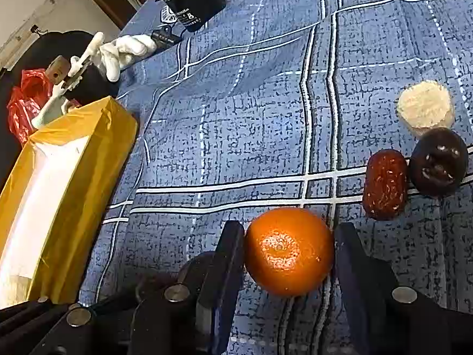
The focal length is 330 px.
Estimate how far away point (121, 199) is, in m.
0.241
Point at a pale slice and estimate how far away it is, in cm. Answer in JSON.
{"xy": [425, 105], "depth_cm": 14.6}
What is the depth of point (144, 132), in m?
0.253
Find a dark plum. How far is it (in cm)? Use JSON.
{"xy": [438, 161], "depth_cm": 12.1}
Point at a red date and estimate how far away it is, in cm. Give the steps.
Pixel: (384, 183)
Opposite edges: (382, 220), (389, 149)
Size in the image = √((389 - 382)² + (220 - 149)²) = 71 px
True size ≈ 3.0 cm
Depth = focal length · true size / size in the image = 330 · 3.0 / 71 = 13.9 cm
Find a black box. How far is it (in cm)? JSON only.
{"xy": [191, 4], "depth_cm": 34.9}
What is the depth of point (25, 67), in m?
1.053
